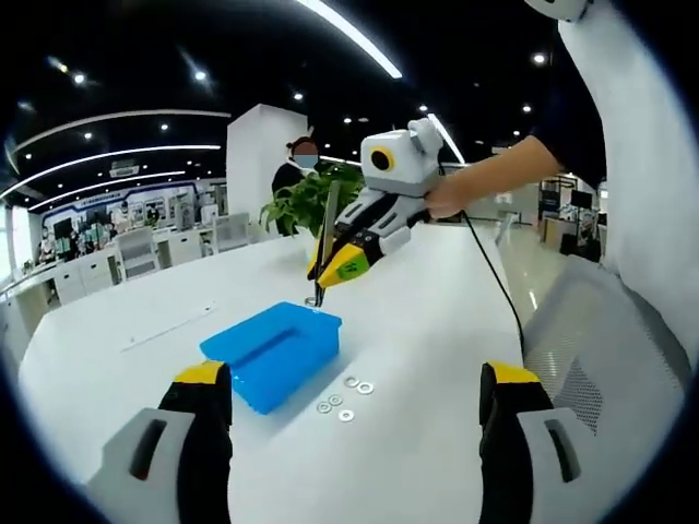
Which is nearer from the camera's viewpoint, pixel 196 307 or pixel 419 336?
pixel 419 336

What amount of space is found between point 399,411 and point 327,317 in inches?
6.42

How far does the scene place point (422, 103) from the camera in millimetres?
3248

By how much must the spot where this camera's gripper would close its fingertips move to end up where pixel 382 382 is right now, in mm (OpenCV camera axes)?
(31, 86, 135)

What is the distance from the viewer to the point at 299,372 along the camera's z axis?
24.2cm

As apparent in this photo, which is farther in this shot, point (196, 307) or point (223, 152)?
point (223, 152)

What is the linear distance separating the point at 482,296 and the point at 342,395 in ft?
1.274

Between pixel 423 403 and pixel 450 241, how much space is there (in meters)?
1.008

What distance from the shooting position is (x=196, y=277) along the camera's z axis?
65.1cm

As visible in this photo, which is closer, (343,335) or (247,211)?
(343,335)

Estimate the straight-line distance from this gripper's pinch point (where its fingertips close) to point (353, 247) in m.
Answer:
0.116

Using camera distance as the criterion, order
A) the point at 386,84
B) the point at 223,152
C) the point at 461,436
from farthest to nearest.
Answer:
the point at 223,152 → the point at 386,84 → the point at 461,436

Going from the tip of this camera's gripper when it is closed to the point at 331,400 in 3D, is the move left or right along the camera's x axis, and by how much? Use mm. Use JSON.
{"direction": "left", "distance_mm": 29}

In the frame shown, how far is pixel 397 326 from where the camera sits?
37.7 centimetres

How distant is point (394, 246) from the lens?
21.6 cm

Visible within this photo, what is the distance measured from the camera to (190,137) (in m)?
3.334

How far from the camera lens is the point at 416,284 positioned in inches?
22.08

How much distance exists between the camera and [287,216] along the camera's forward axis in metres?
0.739

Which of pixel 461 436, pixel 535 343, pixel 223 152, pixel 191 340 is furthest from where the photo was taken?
pixel 223 152

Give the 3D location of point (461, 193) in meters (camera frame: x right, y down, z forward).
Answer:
(0.131, -0.085, 0.252)

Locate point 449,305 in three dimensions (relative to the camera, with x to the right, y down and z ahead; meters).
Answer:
(0.194, 0.086, 0.438)

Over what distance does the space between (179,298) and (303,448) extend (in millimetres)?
534

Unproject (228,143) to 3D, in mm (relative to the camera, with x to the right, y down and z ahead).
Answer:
(-2190, -2082, 3196)

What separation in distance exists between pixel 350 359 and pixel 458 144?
5.745m

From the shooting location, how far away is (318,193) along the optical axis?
2.255ft

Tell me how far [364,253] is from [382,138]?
0.116m

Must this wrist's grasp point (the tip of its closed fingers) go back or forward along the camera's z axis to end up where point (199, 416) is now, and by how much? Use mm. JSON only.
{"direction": "back", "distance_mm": 65}
